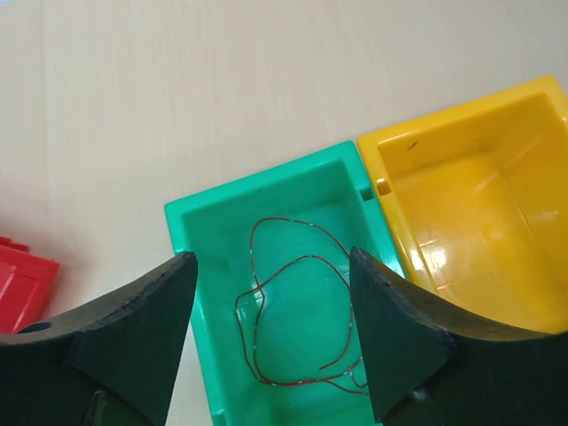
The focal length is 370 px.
The surface at (66, 322) or the surface at (80, 263): which one is nearer the camera? Reply in plain English.
Answer: Between the surface at (66, 322) and the surface at (80, 263), the one closer to the camera is the surface at (66, 322).
Is the surface at (385, 64) more distant from the camera than 50 cm? Yes or no?
Answer: No
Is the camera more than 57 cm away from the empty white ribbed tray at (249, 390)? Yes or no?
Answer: This photo doesn't show any empty white ribbed tray.
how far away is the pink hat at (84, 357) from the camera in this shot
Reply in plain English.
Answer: There isn't a pink hat in this view.
Find the yellow bin and give the pixel.
Answer: (468, 209)
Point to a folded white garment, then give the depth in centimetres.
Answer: This photo doesn't show any folded white garment.
